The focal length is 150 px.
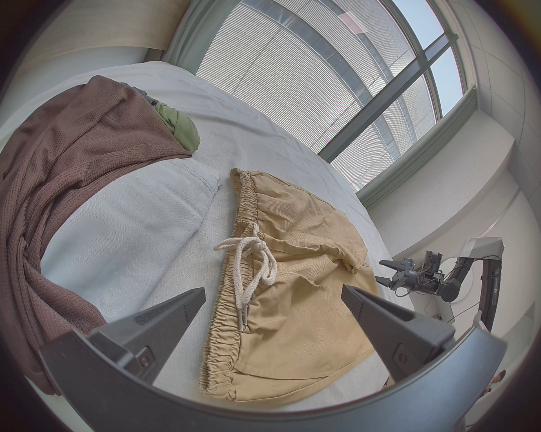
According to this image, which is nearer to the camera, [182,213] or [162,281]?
[162,281]

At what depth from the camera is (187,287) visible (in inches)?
5.04

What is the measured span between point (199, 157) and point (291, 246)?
0.23 meters

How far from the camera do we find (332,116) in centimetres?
104.8

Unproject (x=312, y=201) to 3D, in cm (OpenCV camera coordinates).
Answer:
(12.6, -4.6, 42.4)

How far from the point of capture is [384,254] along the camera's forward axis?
2.284ft

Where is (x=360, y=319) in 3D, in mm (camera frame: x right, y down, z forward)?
(51, 59, 63)

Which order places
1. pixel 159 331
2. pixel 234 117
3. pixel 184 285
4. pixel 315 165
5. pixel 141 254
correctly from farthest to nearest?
pixel 315 165 → pixel 234 117 → pixel 184 285 → pixel 141 254 → pixel 159 331

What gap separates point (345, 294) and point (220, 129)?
1.452 feet

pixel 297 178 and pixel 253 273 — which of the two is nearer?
pixel 253 273

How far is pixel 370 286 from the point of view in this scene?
352 mm

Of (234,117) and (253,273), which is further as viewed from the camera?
(234,117)

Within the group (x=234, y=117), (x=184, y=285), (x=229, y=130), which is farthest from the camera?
(x=234, y=117)

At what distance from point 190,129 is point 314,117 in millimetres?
1210

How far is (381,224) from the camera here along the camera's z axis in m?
1.53

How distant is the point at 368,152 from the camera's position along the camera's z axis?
131.4cm

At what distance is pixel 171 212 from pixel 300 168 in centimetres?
51.5

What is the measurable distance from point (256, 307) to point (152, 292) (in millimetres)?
102

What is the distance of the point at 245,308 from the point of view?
117 millimetres

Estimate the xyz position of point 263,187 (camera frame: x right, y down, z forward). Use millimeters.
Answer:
(-12, -52, 256)

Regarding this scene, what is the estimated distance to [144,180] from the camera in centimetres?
11.6

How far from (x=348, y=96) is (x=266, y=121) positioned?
0.82 metres

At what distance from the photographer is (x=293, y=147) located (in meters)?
0.73
